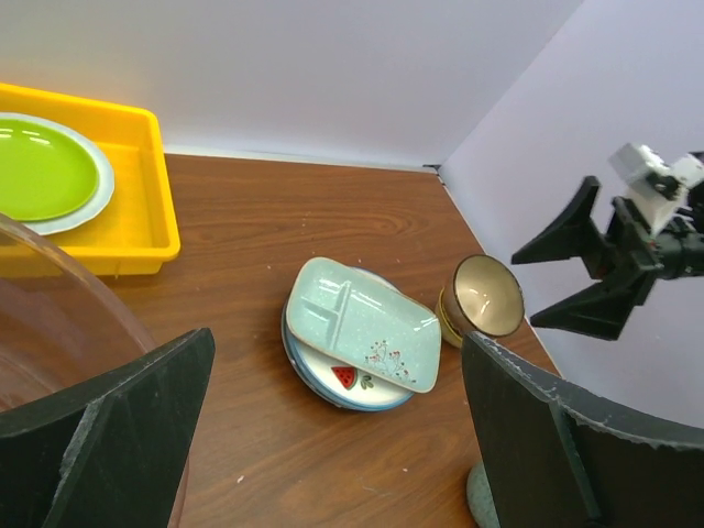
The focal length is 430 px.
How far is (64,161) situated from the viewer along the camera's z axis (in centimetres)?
51.0

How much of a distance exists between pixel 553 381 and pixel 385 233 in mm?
711

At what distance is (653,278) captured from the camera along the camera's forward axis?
35.6 cm

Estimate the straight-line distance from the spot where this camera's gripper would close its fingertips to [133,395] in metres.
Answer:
0.069

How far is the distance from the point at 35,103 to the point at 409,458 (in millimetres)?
644

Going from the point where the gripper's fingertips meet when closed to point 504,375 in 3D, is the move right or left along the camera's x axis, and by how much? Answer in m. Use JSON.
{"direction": "right", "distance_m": 0.044}

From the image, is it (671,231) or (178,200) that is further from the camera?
(178,200)

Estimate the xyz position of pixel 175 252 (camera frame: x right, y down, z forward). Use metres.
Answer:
(-0.210, -0.017, 0.488)

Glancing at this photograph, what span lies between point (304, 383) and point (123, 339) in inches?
10.28

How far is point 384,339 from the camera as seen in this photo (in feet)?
1.907

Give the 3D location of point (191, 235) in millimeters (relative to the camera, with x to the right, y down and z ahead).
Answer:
(-229, -43, 585)

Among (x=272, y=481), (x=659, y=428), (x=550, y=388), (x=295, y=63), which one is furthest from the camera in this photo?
(x=295, y=63)

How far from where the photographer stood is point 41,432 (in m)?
0.066

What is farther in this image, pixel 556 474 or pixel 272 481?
pixel 272 481

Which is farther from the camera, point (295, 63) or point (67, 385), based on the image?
point (295, 63)

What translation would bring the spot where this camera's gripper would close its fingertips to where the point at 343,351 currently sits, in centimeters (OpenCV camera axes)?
(-1.1, 8.1, 39.0)

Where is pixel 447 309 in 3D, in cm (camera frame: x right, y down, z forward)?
(13.3, 6.3, 64.8)

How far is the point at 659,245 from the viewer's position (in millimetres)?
369

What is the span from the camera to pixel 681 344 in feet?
2.382

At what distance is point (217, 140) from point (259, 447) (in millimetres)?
490

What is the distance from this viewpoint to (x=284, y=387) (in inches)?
20.84

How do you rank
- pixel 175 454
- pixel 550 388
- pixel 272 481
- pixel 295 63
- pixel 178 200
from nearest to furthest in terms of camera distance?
pixel 550 388
pixel 175 454
pixel 272 481
pixel 178 200
pixel 295 63

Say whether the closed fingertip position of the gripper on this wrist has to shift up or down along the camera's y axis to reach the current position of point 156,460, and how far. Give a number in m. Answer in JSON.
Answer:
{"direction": "down", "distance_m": 0.023}

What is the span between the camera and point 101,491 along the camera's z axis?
8.2cm

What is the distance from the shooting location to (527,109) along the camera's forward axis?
902mm

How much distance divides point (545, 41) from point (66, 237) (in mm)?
895

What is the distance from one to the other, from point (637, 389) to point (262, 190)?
764 mm
